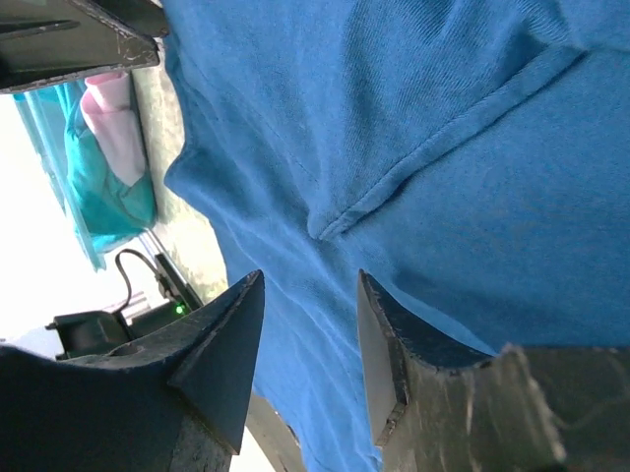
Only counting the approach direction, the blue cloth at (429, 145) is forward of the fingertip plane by 17 mm.
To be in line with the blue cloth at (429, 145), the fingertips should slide 38 mm right.
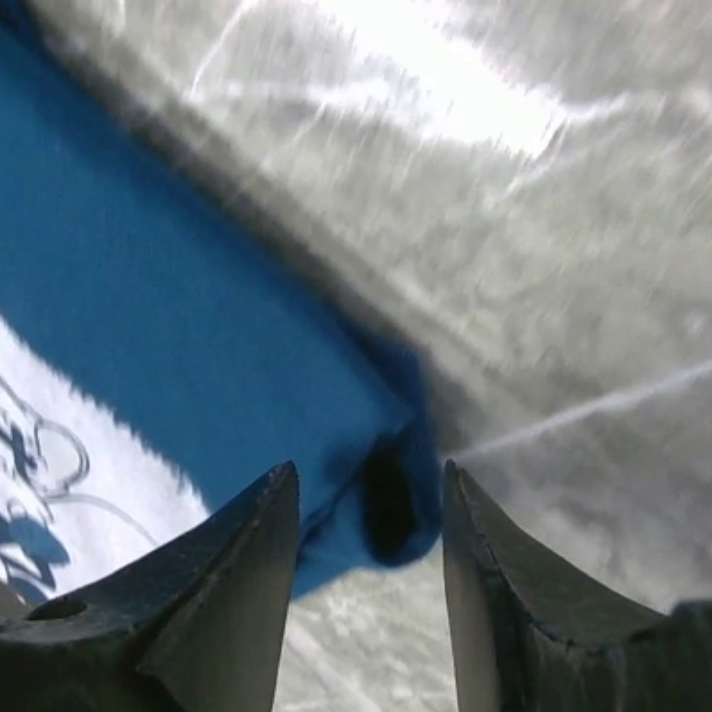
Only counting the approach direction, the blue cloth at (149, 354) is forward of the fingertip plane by 38 mm.
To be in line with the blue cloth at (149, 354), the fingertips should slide 55 mm left.
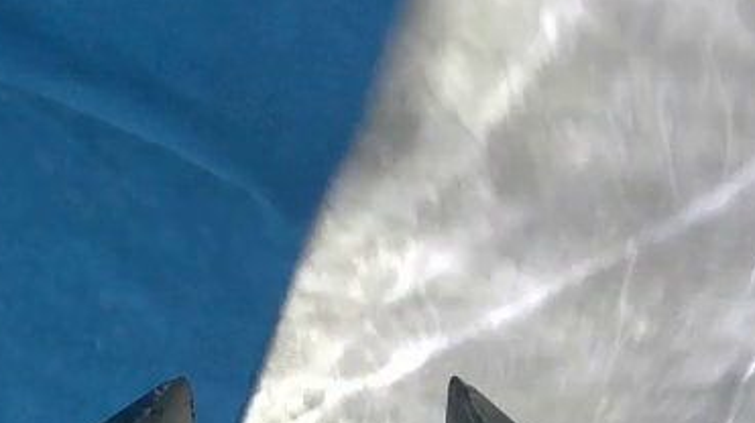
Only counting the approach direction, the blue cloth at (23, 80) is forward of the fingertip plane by 74 mm.
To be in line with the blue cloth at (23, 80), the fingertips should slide 69 mm left.
